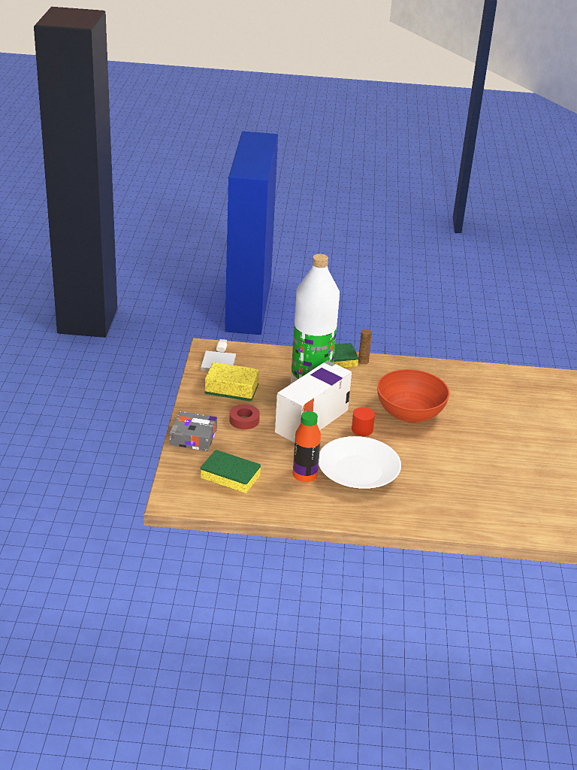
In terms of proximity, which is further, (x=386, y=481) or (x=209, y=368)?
(x=209, y=368)

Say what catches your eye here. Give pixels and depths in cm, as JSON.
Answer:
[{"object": "cylinder", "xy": [364, 347], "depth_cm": 246.0}, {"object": "bottle", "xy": [306, 448], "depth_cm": 209.2}]

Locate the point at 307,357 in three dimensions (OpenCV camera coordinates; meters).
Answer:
(0.040, -0.057, 2.313)

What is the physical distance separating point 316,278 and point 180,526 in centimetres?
56.5

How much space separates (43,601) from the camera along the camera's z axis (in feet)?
9.813

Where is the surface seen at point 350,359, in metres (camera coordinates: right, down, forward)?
(0.136, -0.057, 2.459)

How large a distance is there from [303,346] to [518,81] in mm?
4791

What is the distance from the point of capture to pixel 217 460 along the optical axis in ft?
7.004

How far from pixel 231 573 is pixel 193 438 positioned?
3.339 feet

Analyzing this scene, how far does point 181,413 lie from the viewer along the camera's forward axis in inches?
88.33

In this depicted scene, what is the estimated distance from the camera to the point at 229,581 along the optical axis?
309.0cm

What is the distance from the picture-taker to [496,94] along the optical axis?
643.8 cm

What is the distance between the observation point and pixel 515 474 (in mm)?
2191

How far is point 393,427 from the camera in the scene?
2.297 metres

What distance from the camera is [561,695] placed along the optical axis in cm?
281.8

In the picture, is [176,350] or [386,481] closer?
[386,481]

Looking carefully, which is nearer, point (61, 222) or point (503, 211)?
point (61, 222)

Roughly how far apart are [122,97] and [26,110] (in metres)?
0.539
